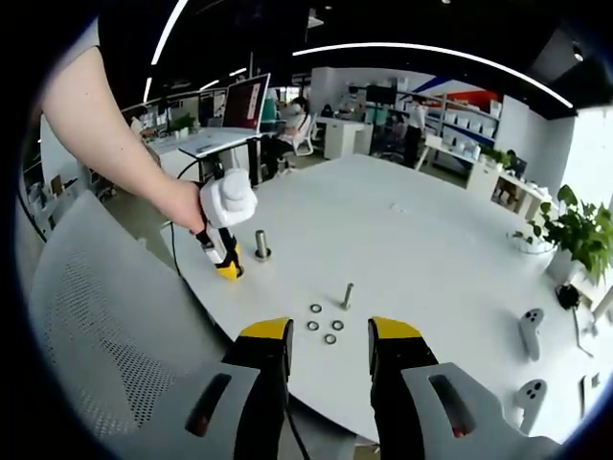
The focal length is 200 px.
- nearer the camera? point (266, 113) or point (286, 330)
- point (286, 330)
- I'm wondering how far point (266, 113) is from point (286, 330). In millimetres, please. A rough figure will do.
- 2234 mm
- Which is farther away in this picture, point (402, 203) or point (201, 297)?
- point (402, 203)
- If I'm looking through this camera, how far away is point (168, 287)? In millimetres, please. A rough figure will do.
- 292 mm
